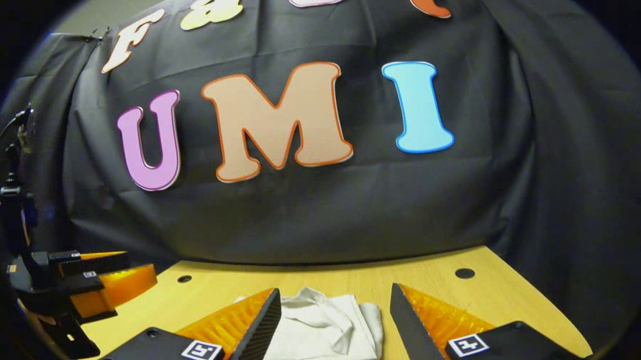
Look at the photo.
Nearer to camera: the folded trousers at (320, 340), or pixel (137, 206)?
the folded trousers at (320, 340)
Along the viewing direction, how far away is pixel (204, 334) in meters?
0.074 m
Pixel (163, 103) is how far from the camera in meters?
0.577 m
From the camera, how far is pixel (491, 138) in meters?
0.520 m
